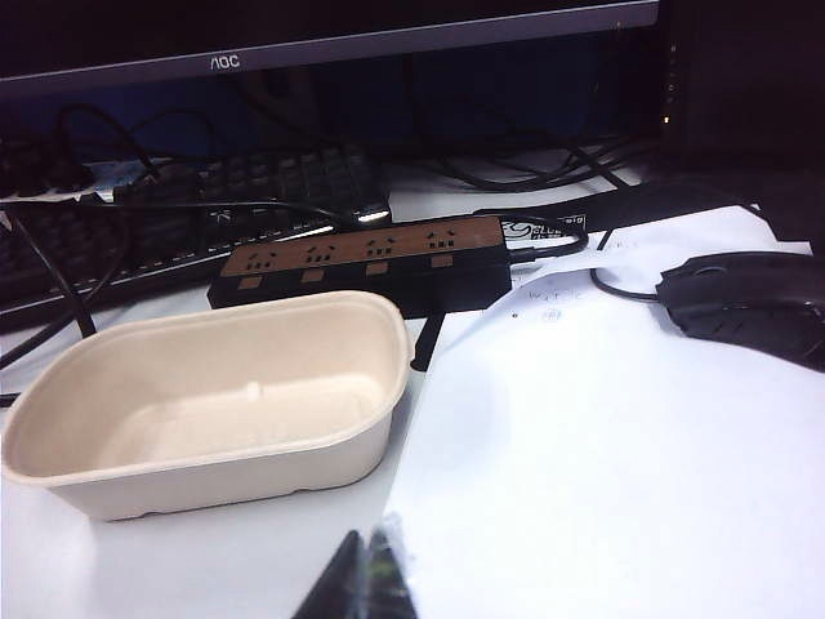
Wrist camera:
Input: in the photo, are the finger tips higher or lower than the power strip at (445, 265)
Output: lower
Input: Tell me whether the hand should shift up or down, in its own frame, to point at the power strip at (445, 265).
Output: down
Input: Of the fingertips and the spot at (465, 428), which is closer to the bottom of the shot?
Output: the fingertips
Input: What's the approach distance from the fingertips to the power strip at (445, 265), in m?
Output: 0.264 meters
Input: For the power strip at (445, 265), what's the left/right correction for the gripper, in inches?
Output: 0.8 inches to the right
